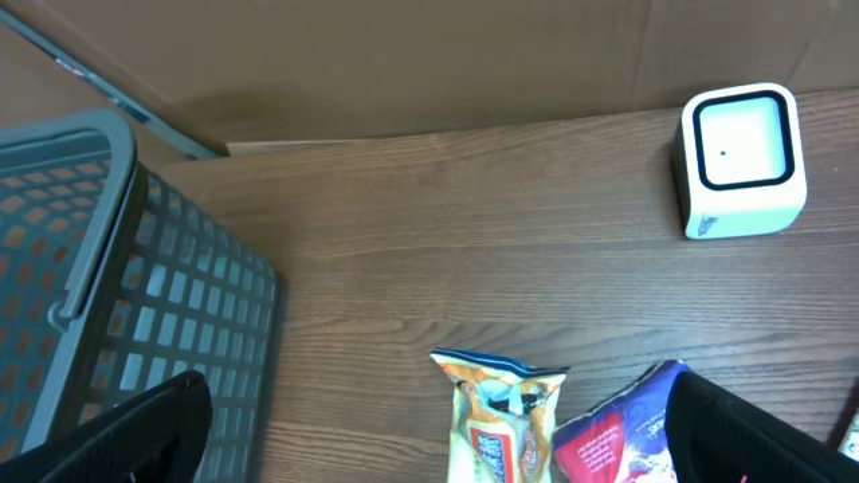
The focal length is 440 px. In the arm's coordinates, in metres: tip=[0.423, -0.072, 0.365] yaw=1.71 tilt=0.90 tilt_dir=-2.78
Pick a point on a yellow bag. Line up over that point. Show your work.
Yellow bag: at (503, 416)
Going straight down, the gripper lands at: (528, 423)
Gap right in the picture ≈ -0.018 m
Gap up in the picture ≈ 0.006 m
Picture right, in the arm's axes = (cos(yaw), sin(yaw)) = (cos(1.71), sin(1.71)) = (-0.139, 0.990)
Picture up, in the arm's axes = (-sin(yaw), cos(yaw)) = (-0.990, -0.139)
Move = gap right × picture right + gap up × picture up = -0.018 × (-0.139, 0.990) + 0.006 × (-0.990, -0.139) = (-0.003, -0.019) m
New position = tip + move = (0.423, -0.072) + (-0.003, -0.019) = (0.420, -0.091) m
Length of the move = √((-0.003)² + (-0.019)²) = 0.019 m
Lined up already (within 0.02 m)? 0.019 < 0.02, so yes
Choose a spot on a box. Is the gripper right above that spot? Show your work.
Box: at (745, 161)
Going straight down, the gripper lands at: (528, 423)
Gap right in the picture ≈ 0.209 m
Gap up in the picture ≈ 0.213 m
Picture right, in the arm's axes = (cos(yaw), sin(yaw)) = (cos(1.71), sin(1.71)) = (-0.139, 0.990)
Picture up, in the arm's axes = (-sin(yaw), cos(yaw)) = (-0.990, -0.139)
Move = gap right × picture right + gap up × picture up = 0.209 × (-0.139, 0.990) + 0.213 × (-0.990, -0.139) = (-0.240, 0.177) m
New position = tip + move = (0.423, -0.072) + (-0.240, 0.177) = (0.183, 0.105) m
Length of the move = √((-0.240)² + 0.177²) = 0.298 m
Lined up (within 0.02 m)? 0.298 ≥ 0.02, so no
